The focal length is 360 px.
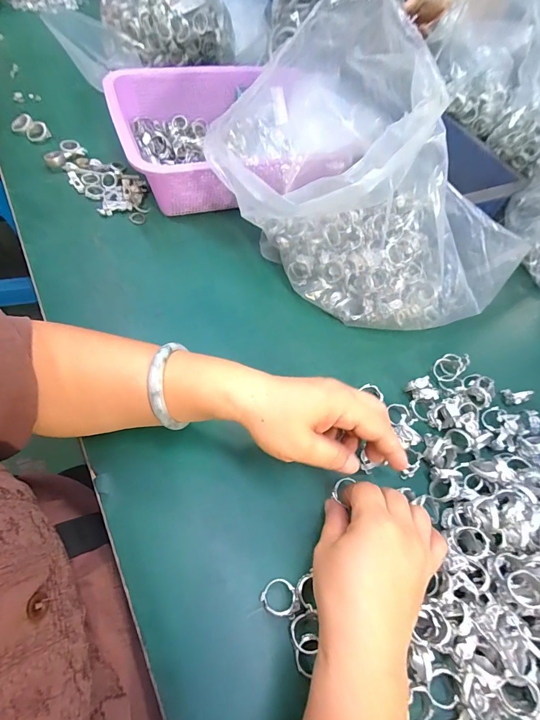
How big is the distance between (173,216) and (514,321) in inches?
17.73

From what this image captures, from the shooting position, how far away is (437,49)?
0.645 meters

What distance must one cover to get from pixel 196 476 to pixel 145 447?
5.2 centimetres

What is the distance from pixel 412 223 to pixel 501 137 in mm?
219

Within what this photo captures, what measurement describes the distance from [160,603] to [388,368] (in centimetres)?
30.8

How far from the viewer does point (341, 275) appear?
0.420 m

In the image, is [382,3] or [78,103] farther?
[78,103]

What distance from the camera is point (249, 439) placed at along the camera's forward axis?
0.324 metres

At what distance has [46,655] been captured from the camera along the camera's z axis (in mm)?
164

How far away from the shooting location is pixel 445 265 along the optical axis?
1.418 feet

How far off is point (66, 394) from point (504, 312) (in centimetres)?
50.9

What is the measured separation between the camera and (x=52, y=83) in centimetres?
60.2

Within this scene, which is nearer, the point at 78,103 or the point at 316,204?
the point at 316,204

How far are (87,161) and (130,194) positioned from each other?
8.3 centimetres

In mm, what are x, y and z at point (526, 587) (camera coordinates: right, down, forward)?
(194, 174, 269)

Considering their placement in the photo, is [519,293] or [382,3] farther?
[519,293]

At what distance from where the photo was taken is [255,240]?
1.575 ft

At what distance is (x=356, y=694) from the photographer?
0.579 ft

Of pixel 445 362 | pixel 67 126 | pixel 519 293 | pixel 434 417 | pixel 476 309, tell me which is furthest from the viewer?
pixel 67 126

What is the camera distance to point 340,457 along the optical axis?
25.6cm

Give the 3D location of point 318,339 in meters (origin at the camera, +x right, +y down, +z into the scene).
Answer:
(0.053, -0.021, 0.411)

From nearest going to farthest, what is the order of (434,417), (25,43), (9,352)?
(9,352) < (434,417) < (25,43)

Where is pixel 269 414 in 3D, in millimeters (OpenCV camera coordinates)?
(-1, 39, 241)
